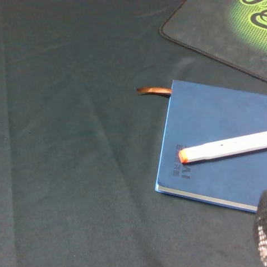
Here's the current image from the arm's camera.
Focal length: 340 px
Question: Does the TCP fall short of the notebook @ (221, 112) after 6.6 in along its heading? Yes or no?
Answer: Yes.

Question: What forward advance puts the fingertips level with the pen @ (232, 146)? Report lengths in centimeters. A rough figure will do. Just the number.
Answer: 23

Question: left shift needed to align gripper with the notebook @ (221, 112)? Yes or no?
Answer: No.

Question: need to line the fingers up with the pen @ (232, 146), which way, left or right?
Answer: right

